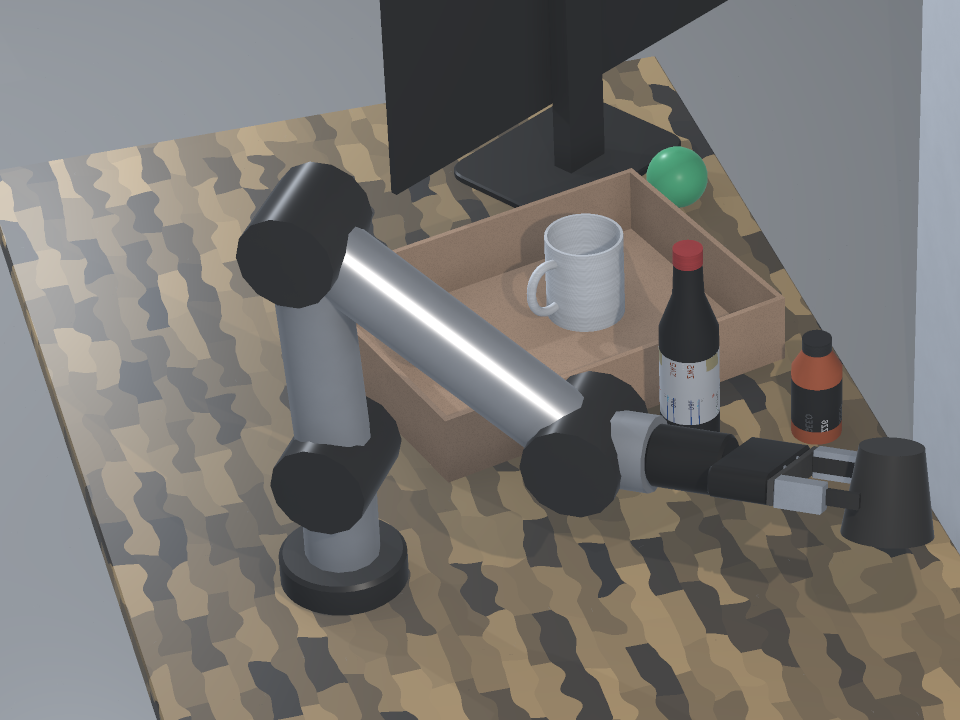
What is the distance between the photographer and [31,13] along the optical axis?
6411mm

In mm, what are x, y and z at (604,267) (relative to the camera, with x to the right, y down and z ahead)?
(129, -96, 4376)

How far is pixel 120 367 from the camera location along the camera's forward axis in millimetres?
4401

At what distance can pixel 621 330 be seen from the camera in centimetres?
441.5

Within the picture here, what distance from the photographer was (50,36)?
635.1 cm

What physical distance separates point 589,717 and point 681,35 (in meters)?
2.522

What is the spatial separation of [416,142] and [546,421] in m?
0.676

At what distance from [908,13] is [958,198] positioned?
4.559 feet

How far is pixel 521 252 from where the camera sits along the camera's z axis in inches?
177.64

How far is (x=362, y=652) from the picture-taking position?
3.993 metres

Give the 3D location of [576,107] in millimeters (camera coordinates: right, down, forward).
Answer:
(106, -276, 4621)

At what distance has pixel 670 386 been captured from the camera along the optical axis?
13.743 ft

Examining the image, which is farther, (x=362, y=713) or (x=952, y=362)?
(x=952, y=362)

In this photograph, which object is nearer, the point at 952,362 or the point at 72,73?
the point at 952,362

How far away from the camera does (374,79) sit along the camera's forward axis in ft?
20.371

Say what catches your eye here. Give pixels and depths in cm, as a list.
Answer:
- cup [890,495]: 377.5 cm

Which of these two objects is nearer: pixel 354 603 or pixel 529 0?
pixel 354 603

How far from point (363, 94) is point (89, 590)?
3.967 ft
